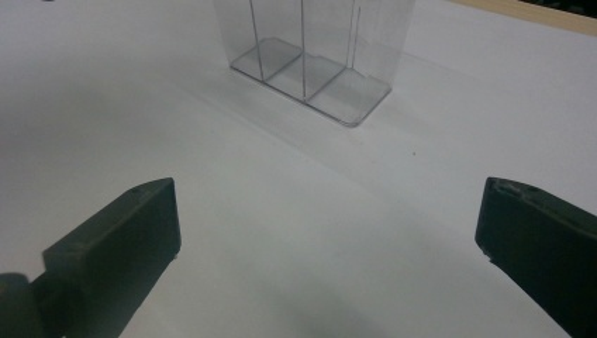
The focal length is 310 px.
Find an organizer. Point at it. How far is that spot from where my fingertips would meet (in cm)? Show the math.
Where the fingertips would meet: at (322, 186), depth ~ 11.2 cm
Organizer: at (316, 47), depth ~ 18.2 cm
Forward = object depth - fingertip depth = 18.2 - 11.2 = 7.0 cm
Right of the fingertips ~ 0.2 cm
Down from the fingertips ~ -7.9 cm
Total distance = sqrt(forward**2 + right**2 + down**2) = sqrt(7.0**2 + 0.2**2 + (-7.9)**2) = 10.6 cm
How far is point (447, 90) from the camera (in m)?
0.23
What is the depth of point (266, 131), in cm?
21.3
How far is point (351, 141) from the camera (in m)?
0.20
